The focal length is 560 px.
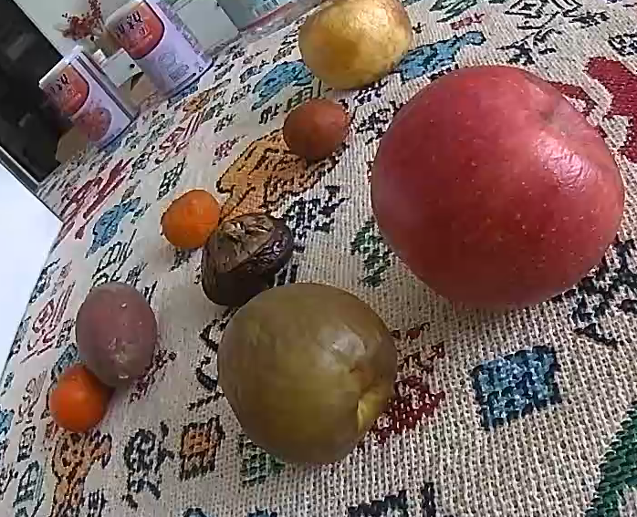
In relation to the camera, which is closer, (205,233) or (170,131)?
(205,233)

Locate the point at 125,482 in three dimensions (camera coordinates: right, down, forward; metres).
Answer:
(-0.083, 0.085, 0.209)

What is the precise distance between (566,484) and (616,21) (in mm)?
231

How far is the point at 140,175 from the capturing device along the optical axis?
45.5 centimetres

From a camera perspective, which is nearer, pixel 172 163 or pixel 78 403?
pixel 78 403

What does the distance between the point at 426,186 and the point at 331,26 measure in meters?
0.202

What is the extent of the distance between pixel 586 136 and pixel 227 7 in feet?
1.648

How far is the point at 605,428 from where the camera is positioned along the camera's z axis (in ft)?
0.379

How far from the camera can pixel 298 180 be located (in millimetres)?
284

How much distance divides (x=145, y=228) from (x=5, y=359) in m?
0.162

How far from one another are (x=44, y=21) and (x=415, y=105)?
3.410 m

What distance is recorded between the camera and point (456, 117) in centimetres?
12.9

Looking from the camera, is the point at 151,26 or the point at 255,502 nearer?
the point at 255,502

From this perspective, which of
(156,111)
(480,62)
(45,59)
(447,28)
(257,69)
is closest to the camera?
(480,62)

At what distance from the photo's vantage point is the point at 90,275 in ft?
1.246

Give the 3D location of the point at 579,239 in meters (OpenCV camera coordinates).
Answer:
(0.060, -0.006, 0.122)

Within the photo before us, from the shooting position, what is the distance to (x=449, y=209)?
127 millimetres

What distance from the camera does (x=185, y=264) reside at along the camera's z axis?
295 mm

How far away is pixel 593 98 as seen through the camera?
20.8 centimetres

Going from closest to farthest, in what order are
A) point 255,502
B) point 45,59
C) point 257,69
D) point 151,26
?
1. point 255,502
2. point 257,69
3. point 151,26
4. point 45,59

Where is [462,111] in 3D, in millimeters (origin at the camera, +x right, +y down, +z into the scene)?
(32, -36, 129)

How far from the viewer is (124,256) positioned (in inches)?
14.14

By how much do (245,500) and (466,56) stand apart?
246 millimetres
